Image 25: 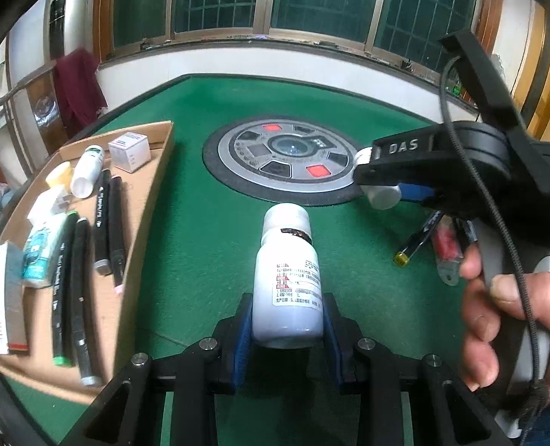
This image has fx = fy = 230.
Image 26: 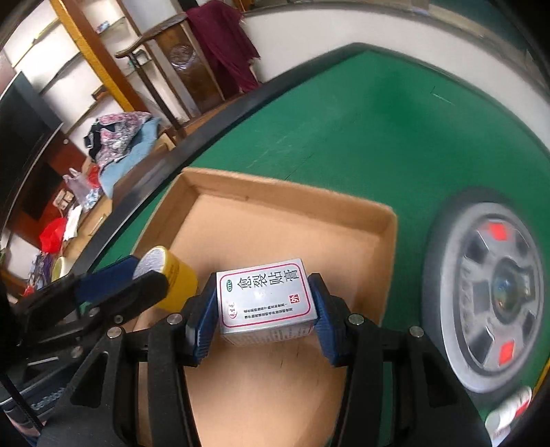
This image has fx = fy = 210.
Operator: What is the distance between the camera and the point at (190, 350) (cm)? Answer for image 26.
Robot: 6.2
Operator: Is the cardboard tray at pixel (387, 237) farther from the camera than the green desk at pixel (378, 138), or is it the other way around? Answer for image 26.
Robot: green desk
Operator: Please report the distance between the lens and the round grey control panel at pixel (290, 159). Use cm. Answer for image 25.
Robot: 26.4
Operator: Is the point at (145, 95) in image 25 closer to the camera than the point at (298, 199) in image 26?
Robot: No.
